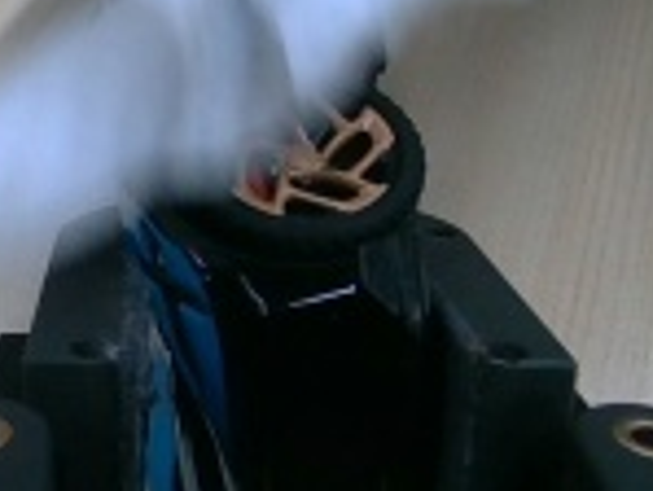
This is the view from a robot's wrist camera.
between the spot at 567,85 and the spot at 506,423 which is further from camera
spot at 567,85
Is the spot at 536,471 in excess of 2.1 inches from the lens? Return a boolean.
true
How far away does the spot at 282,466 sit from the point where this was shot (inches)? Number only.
3.2
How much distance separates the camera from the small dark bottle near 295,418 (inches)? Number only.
3.2
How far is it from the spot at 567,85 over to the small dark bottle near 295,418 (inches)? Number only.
5.0
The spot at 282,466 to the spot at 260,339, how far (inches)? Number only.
0.4
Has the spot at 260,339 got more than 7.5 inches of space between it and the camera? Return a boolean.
false
